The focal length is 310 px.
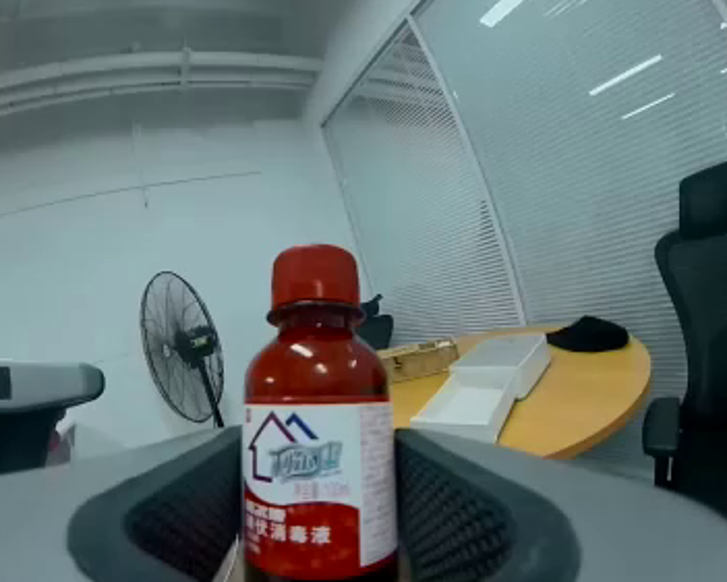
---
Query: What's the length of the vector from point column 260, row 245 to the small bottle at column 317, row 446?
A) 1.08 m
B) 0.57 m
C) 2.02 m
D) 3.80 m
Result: C
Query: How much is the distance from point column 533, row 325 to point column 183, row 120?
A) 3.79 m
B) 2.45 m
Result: B
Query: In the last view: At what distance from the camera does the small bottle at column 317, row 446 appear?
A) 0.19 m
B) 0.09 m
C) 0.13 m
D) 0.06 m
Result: B
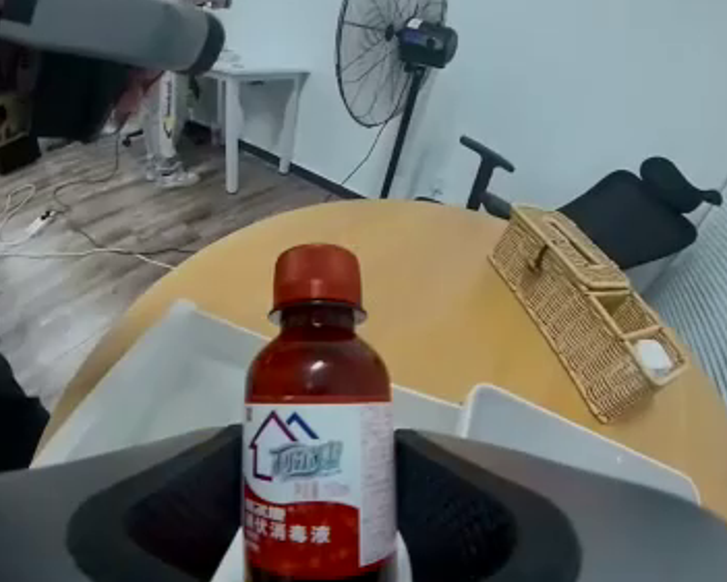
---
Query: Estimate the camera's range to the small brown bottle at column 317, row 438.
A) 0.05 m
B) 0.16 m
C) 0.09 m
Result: C
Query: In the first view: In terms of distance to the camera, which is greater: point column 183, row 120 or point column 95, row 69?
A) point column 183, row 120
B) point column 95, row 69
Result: A
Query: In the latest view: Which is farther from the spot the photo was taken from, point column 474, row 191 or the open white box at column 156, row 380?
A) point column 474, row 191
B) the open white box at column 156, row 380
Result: A
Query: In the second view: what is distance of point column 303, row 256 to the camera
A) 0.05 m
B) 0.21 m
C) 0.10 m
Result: C
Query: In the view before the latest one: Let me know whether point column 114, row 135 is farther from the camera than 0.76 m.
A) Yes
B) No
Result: A
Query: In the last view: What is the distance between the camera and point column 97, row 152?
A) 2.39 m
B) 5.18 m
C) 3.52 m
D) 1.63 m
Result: D
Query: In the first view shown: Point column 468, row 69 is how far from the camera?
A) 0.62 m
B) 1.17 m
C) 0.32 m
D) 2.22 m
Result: B
